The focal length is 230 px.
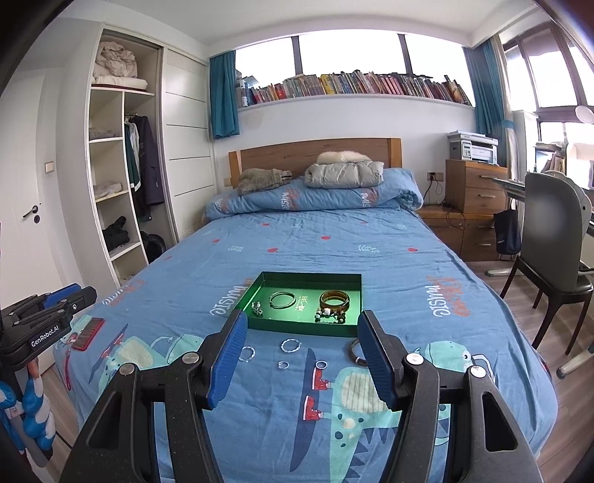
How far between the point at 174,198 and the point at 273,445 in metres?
1.78

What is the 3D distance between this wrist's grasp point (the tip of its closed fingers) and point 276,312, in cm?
43.4

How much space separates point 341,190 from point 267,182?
0.53 meters

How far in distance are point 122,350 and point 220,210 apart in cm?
133.0

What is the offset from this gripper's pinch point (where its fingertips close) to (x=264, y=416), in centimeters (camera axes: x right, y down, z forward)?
(-6.2, 22.6, 16.9)

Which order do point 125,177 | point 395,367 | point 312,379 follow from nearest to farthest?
point 395,367 < point 312,379 < point 125,177

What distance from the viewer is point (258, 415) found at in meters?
0.30

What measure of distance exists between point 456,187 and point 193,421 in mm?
2110

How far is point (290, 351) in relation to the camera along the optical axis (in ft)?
1.39

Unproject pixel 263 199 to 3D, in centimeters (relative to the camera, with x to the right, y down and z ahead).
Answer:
(-27.7, -38.4, 157.5)

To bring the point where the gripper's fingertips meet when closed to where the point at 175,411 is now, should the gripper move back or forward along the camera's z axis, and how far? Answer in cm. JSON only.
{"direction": "back", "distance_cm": 8.0}

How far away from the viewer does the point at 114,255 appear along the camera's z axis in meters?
1.08

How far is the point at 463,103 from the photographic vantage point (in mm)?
1392

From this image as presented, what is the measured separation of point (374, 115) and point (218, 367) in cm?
212.1

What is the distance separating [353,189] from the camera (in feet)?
4.84

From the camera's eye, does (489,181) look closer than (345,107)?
Yes

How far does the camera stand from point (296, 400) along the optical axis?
32.4 cm

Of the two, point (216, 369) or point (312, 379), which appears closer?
point (216, 369)

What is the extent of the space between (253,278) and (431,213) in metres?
1.47

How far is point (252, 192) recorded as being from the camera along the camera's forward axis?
5.272ft

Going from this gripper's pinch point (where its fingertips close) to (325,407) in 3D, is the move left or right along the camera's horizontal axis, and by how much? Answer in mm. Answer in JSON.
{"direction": "right", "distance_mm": 36}

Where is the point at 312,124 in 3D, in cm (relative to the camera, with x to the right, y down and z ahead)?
(9.0, -113.7, 179.3)

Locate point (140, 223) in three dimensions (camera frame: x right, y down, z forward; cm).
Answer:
(-121.5, -22.5, 138.8)

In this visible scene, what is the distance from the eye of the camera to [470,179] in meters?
1.36

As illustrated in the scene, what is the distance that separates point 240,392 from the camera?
345 mm

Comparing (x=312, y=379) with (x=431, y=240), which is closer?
(x=312, y=379)

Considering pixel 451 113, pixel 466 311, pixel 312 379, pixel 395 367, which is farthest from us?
pixel 451 113
